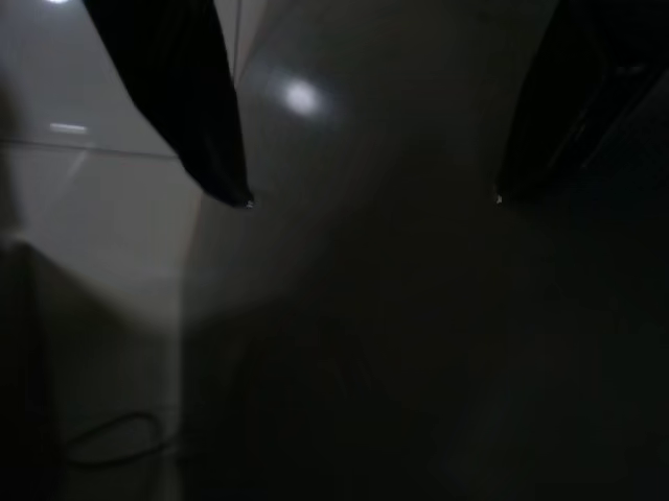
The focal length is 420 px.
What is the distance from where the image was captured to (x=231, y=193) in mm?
100

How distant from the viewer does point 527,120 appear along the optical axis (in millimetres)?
89

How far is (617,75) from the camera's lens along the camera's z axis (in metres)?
0.067
